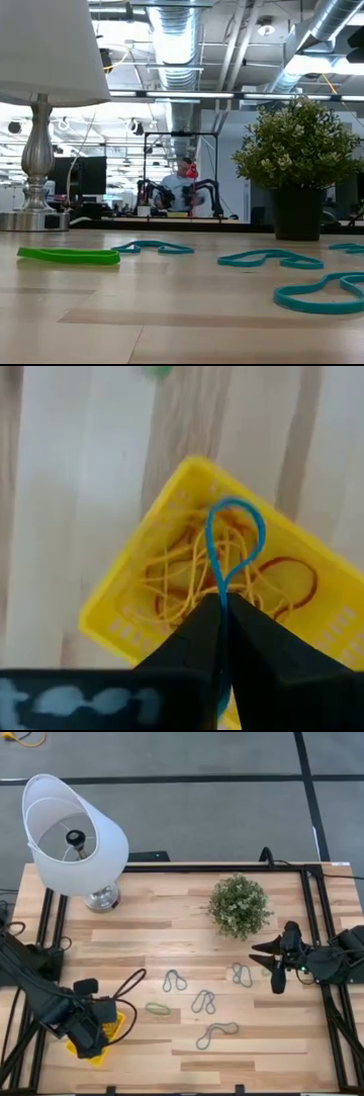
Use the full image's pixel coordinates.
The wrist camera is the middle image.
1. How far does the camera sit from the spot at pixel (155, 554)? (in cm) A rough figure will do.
About 22 cm.
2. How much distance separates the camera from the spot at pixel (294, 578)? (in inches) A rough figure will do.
About 9 in.
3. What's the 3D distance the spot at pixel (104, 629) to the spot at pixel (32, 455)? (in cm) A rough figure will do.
About 13 cm.
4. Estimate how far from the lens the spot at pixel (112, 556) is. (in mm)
About 237 mm.
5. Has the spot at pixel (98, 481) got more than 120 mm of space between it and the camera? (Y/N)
Y.
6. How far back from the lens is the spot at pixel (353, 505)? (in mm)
About 221 mm.
